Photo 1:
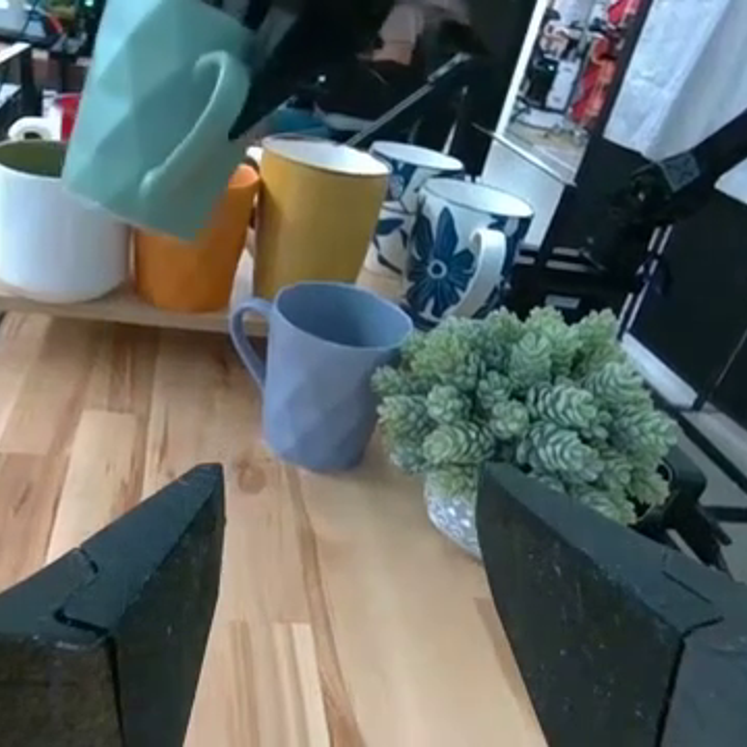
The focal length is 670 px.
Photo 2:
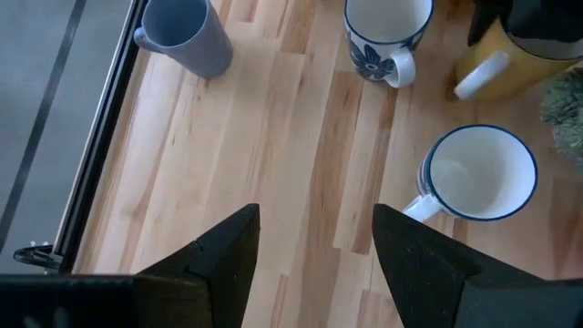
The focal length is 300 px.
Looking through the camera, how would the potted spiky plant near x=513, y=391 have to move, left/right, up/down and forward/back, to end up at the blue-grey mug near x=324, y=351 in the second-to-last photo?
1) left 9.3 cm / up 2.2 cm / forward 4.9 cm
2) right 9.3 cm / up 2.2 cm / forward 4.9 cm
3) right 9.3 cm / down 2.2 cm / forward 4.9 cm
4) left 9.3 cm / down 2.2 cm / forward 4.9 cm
1) left 9.3 cm / up 2.2 cm / forward 4.9 cm
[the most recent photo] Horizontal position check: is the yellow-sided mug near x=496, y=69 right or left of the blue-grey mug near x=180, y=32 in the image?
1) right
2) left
1) right
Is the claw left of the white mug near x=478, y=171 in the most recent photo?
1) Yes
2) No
1) Yes
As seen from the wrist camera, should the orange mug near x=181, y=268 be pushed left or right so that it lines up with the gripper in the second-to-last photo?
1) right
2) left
1) right
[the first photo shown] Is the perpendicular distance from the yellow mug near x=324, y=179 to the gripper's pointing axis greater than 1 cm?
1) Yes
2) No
1) Yes
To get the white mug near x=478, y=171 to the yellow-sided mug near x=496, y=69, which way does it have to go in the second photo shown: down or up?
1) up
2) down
1) up
